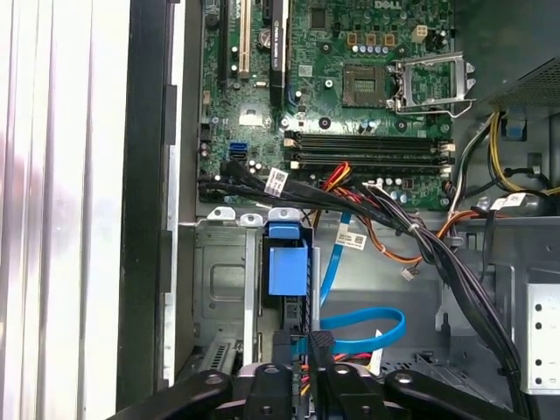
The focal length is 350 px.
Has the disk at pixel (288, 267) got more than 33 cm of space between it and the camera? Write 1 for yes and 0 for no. 0
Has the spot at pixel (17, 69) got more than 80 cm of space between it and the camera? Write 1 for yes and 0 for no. 0
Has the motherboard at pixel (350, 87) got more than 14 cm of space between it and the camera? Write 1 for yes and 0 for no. 1
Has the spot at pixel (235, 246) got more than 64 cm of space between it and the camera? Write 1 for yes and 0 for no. 0
